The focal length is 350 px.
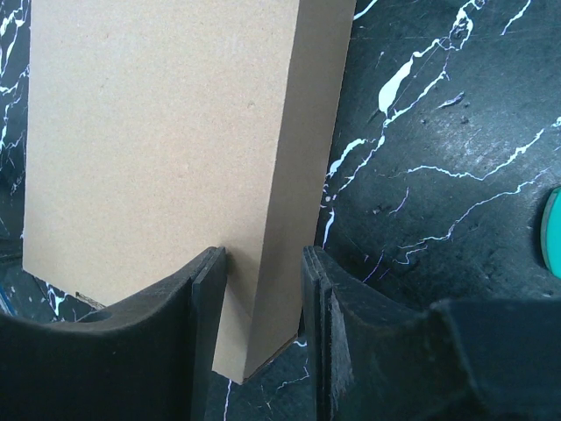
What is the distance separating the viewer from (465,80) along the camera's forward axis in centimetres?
15.3

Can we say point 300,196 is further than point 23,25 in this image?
No

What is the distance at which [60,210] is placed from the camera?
0.681 ft

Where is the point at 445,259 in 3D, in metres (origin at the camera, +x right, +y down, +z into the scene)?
(0.077, 0.021, 0.161)

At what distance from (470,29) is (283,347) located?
17.6cm

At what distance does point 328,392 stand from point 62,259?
0.630 ft

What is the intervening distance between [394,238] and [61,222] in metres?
0.194

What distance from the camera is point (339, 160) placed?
185 millimetres

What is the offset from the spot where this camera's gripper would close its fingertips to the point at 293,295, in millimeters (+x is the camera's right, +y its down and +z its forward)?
(14, 25, 28)

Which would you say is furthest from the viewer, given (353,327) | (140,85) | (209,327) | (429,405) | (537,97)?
(140,85)

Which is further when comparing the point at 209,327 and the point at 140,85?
the point at 140,85

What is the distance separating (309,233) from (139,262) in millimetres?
89

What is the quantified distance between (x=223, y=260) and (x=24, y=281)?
0.370m

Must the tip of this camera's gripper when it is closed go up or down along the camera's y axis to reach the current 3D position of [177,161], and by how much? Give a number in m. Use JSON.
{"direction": "up", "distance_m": 0.041}

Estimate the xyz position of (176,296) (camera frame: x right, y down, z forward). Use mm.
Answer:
(-26, 21, 86)

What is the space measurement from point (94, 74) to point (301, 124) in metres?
0.121

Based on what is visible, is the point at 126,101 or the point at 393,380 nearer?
the point at 393,380

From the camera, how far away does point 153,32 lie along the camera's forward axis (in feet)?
0.531

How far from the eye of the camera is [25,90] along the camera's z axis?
350 mm

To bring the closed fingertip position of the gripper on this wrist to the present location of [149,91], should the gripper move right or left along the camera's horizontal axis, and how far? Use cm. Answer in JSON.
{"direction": "left", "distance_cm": 5.5}

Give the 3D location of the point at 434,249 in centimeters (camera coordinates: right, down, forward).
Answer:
(7.3, 1.7, 16.4)

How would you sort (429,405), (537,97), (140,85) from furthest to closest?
(140,85), (537,97), (429,405)

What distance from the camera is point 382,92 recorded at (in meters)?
0.172

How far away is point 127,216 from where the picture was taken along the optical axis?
7.04 inches

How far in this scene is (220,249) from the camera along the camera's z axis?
133 mm

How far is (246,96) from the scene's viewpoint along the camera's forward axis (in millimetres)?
139

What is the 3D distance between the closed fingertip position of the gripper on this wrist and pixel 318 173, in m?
0.054
